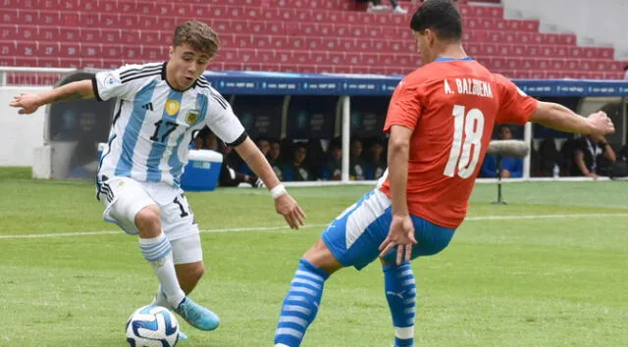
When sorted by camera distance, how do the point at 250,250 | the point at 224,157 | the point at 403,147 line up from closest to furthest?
1. the point at 403,147
2. the point at 250,250
3. the point at 224,157

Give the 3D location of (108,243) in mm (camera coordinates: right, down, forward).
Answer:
(-2137, 729, 13453)

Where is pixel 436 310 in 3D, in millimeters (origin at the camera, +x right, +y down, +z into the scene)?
(853, 956, 9039)

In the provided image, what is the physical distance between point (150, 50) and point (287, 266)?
16491mm

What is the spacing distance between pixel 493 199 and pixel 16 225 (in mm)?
8818

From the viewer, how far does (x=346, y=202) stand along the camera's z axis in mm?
19797

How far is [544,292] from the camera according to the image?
1010 cm

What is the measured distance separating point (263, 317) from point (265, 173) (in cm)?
139

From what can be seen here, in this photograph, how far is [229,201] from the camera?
758 inches

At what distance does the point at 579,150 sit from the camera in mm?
27578

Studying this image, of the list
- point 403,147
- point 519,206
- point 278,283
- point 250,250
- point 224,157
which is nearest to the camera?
point 403,147

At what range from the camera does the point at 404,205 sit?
5.96 m

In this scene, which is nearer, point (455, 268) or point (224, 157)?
point (455, 268)

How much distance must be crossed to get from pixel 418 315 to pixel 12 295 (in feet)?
9.56

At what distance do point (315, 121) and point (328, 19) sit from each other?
6.70 m

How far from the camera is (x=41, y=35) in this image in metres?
27.0

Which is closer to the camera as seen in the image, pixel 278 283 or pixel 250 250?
pixel 278 283

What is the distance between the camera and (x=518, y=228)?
15.9 meters

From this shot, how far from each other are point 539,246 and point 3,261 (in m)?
5.66

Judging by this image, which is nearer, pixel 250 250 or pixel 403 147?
pixel 403 147

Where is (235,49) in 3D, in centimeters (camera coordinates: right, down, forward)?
(-176, -277, 2886)

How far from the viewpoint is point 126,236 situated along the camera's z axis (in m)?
14.2

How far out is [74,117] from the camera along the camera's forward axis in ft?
76.6
